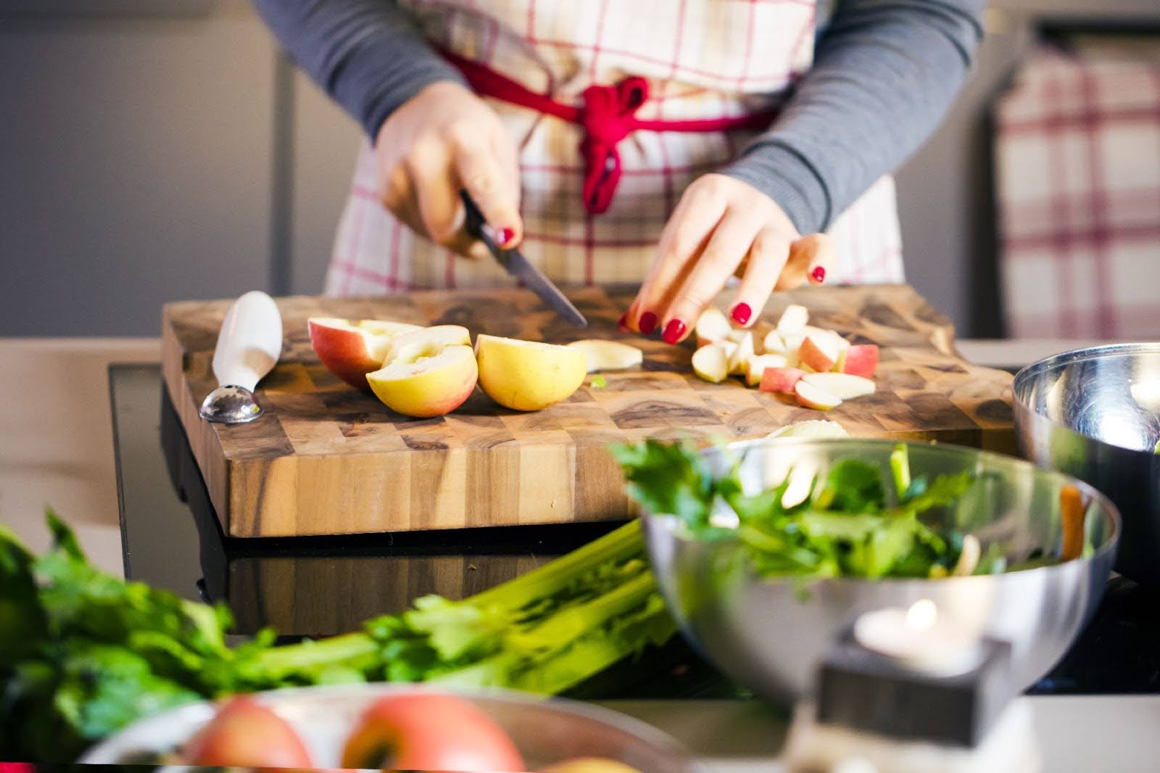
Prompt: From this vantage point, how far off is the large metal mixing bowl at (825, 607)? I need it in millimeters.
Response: 847 mm

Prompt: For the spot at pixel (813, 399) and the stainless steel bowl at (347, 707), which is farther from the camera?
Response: the spot at pixel (813, 399)

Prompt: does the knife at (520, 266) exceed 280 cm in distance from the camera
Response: no

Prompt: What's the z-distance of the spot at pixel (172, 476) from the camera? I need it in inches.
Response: 49.3 in

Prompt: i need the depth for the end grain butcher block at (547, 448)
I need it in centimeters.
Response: 117.4 cm

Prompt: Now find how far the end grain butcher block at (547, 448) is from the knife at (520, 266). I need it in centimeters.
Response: 32.5 cm

